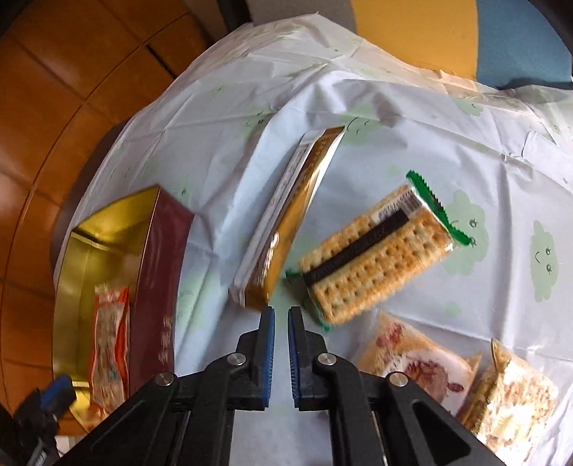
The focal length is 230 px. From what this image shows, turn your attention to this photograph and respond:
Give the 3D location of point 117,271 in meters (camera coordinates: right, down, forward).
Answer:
(-0.225, 0.047, 0.248)

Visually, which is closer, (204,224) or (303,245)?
(303,245)

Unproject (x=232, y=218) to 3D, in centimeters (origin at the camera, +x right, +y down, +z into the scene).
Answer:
(-4.7, -1.3, 20.0)

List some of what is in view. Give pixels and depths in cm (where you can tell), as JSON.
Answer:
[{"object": "bag", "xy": [109, 327], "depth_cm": 18.3}, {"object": "cloud-print tablecloth", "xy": [475, 138]}, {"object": "gold-and-white stick packet", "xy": [293, 214], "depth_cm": 16.1}, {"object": "green-edged cracker pack", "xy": [377, 251], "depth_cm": 12.3}, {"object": "tin", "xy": [160, 259], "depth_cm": 17.4}]

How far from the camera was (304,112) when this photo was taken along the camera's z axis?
0.729 feet

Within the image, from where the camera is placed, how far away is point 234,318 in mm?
167

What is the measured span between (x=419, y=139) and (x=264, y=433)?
0.267 m

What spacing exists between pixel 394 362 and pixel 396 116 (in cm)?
20.0

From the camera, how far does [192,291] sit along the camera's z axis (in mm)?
188

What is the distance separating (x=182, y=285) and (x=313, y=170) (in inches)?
5.87

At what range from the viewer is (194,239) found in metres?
0.208

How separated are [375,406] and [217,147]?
27.9 cm

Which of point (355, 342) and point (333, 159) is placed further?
point (333, 159)

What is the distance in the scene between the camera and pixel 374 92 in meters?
0.210

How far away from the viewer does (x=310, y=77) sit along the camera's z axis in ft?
0.859

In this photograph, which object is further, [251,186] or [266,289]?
[251,186]

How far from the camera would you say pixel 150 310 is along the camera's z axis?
0.155 m

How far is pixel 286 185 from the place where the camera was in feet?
0.594
